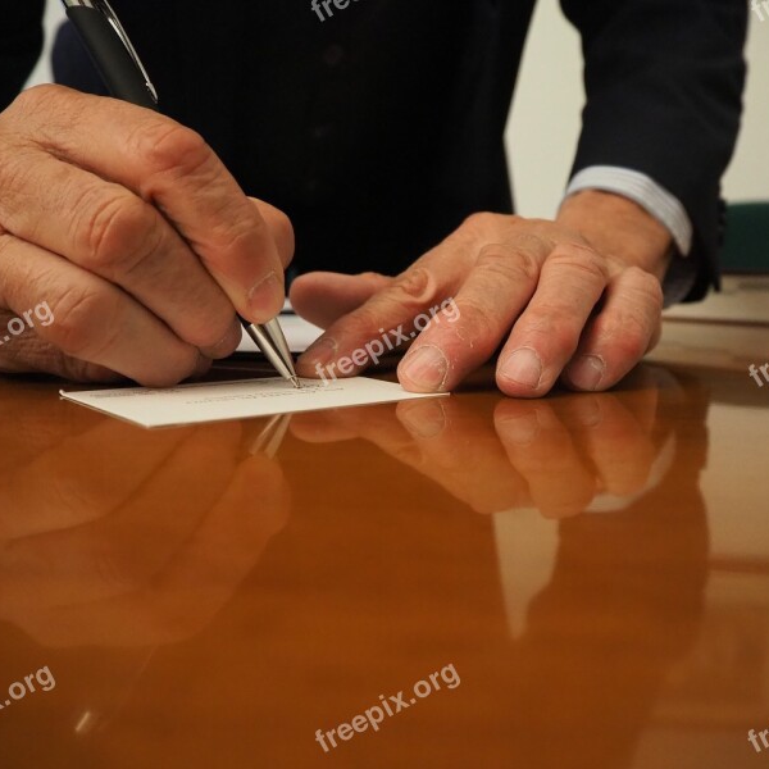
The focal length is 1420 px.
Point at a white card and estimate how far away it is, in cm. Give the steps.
Location: (237, 400)
Edge pixels: (64, 396), (433, 396)
Size in the image = 433 − 64 = 369 px
True size ≈ 10.3 cm
Depth = focal length × true size ÷ size in the image = 1420 × 10.3 ÷ 369 = 39.6 cm
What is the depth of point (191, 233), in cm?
39.9
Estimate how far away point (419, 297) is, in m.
0.466
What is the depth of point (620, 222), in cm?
56.7
